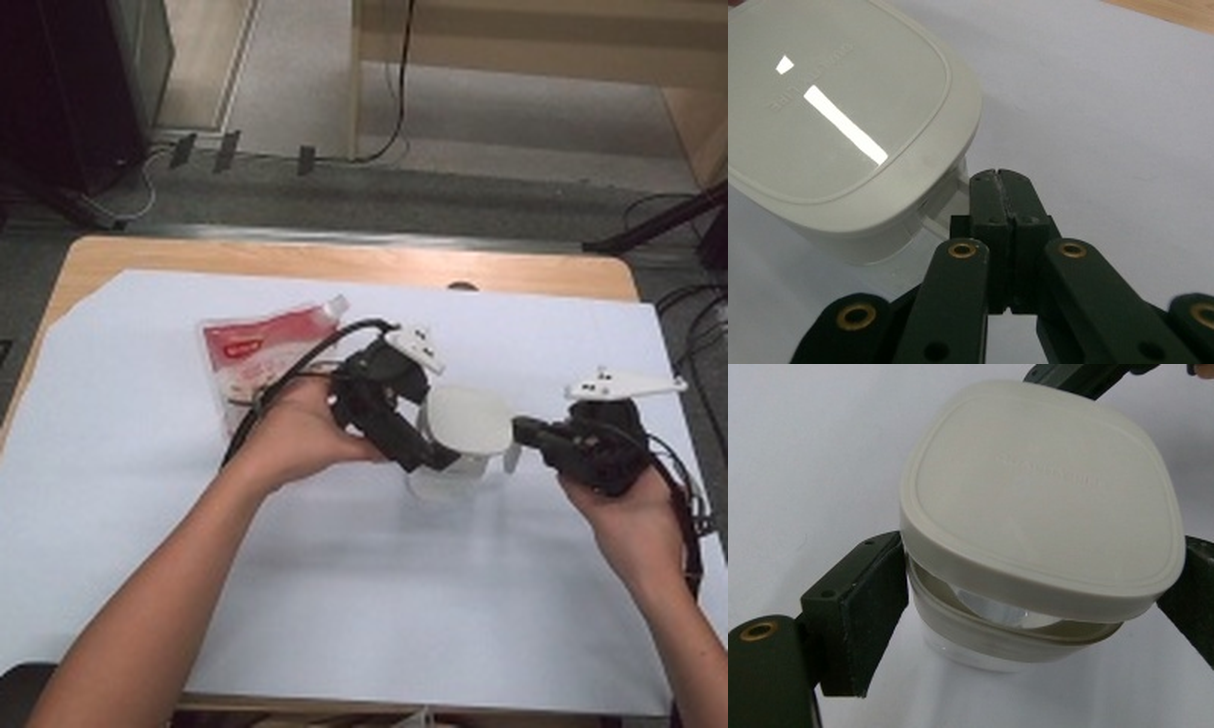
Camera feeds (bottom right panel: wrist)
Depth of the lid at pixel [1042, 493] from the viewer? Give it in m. 0.077 m
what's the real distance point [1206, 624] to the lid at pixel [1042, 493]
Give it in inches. 2.1 in
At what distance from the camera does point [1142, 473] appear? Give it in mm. 82 mm
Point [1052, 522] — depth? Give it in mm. 73 mm
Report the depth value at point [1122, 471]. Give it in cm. 8.2 cm
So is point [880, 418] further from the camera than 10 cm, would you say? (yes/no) yes
